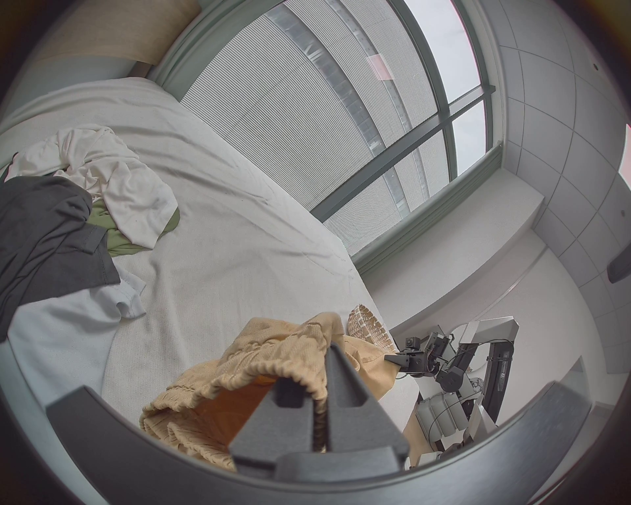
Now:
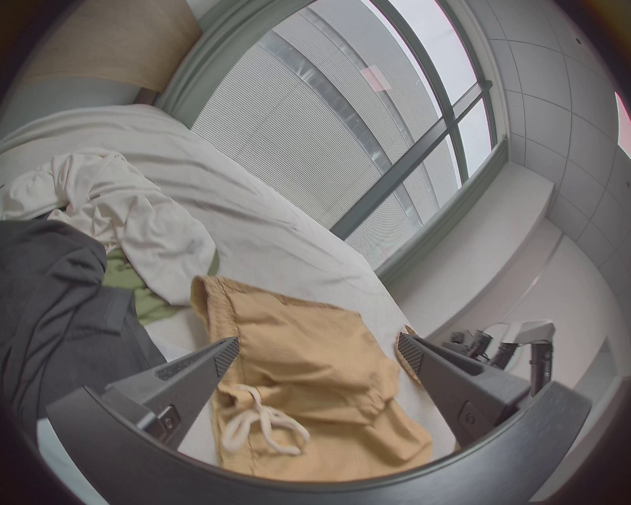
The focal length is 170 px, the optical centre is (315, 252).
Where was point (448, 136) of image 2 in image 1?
[440, 132]
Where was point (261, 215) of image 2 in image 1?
[231, 186]
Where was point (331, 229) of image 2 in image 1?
[312, 208]
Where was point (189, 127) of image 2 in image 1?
[179, 99]
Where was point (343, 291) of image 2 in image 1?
[301, 264]
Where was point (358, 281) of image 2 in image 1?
[324, 260]
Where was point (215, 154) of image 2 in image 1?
[200, 127]
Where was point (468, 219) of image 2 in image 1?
[451, 217]
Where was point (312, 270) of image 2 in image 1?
[271, 240]
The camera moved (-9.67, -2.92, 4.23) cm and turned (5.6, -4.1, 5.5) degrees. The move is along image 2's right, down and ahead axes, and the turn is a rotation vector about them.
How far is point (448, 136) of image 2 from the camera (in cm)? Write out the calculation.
Same point in image 1: (440, 132)
Lens distortion: too large to triangulate
Depth ≈ 115.8 cm
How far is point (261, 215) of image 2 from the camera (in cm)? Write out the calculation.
Same point in image 1: (231, 186)
Lens distortion: too large to triangulate
Depth ≈ 54.4 cm
